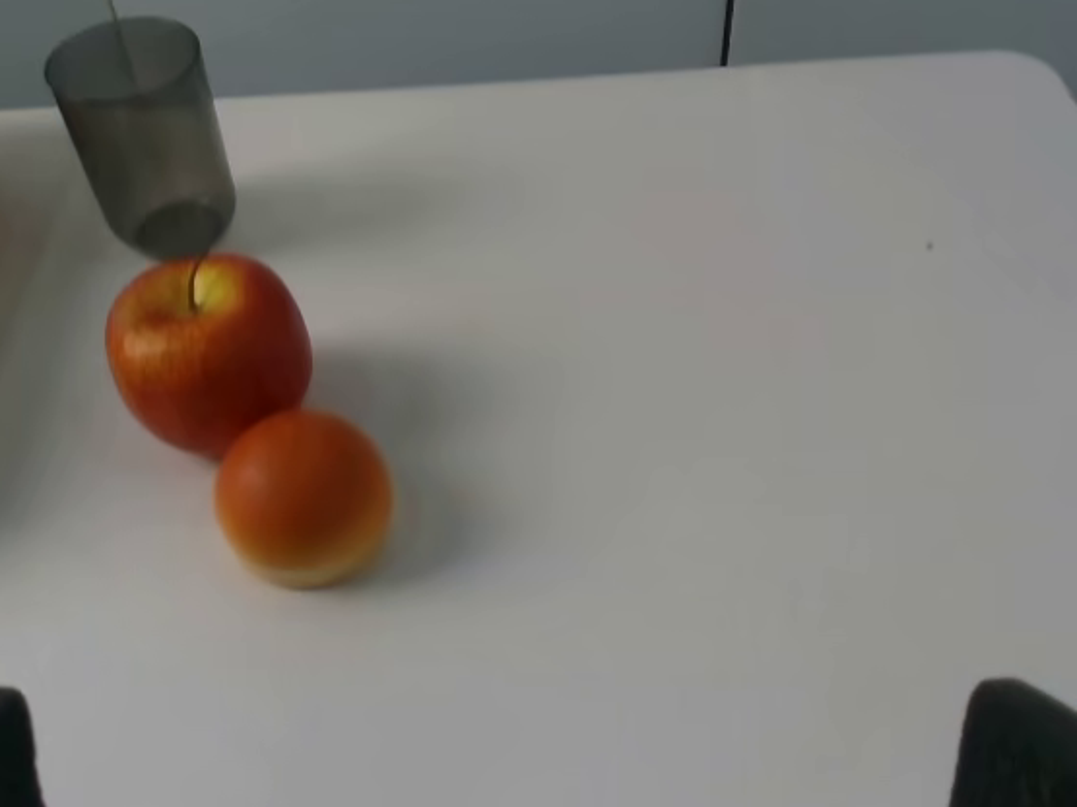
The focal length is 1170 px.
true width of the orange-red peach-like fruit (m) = 0.064
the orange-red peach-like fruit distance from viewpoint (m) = 0.409
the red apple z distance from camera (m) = 0.434
